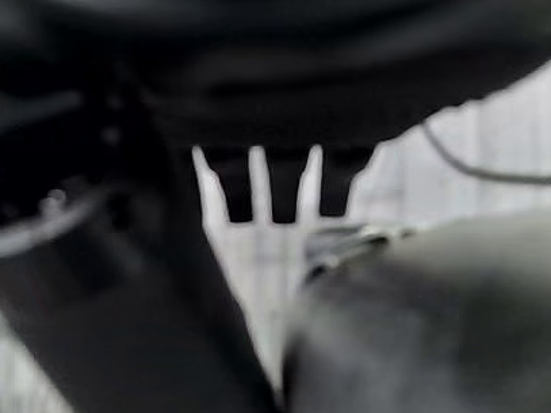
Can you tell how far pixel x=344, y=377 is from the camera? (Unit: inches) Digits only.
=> 3.9
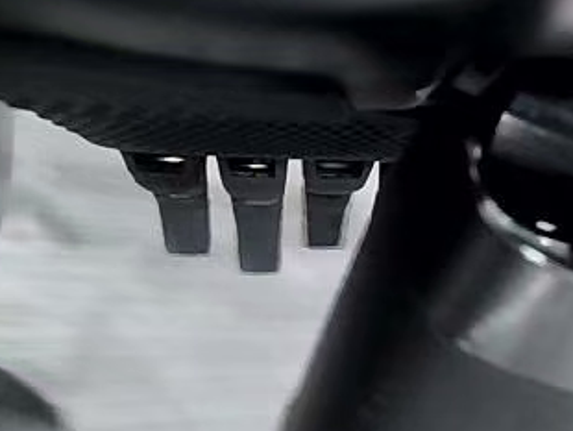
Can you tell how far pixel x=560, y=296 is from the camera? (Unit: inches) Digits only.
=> 2.3
